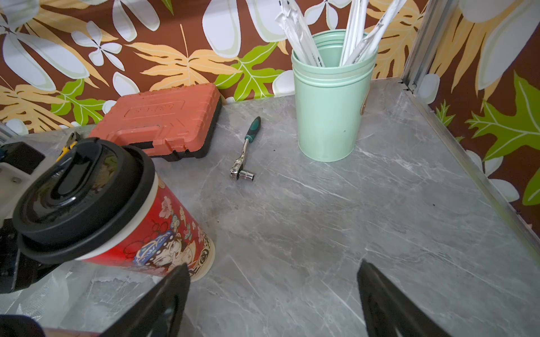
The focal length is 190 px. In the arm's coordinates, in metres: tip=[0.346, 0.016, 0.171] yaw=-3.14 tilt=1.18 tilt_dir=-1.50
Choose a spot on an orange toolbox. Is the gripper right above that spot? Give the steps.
Orange toolbox: pixel (166, 121)
Spot straight below the gripper: (293, 313)
Error right in the image ~ -0.233 m
Error up in the image ~ 0.296 m
Image right, in the arm's axes = (cos(yaw), sin(yaw)) = (cos(-3.14), sin(-3.14)) = (-1.000, -0.002)
Image up, in the arm's axes = (-sin(yaw), cos(yaw)) = (0.002, -1.000)
Move = error right * image right + error up * image up = -0.233 * (-1.000, -0.002) + 0.296 * (0.002, -1.000) = (0.234, -0.296) m
New position = tip + move = (0.346, 0.016) + (0.234, -0.296) = (0.580, -0.280) m
Length of the move = sqrt(0.234**2 + (-0.296)**2) = 0.377 m
Lined up (within 0.02 m)? 0.377 >= 0.02, so no
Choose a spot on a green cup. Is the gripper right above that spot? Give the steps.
Green cup: pixel (330, 89)
Spot straight below the gripper: (293, 313)
Error right in the image ~ 0.071 m
Error up in the image ~ 0.198 m
Image right, in the arm's axes = (cos(yaw), sin(yaw)) = (cos(-3.14), sin(-3.14)) = (-1.000, -0.002)
Image up, in the arm's axes = (-sin(yaw), cos(yaw)) = (0.002, -1.000)
Move = error right * image right + error up * image up = 0.071 * (-1.000, -0.002) + 0.198 * (0.002, -1.000) = (-0.071, -0.198) m
New position = tip + move = (0.346, 0.016) + (-0.071, -0.198) = (0.275, -0.182) m
Length of the move = sqrt((-0.071)**2 + (-0.198)**2) = 0.210 m
Lined up (within 0.02 m)? 0.210 >= 0.02, so no
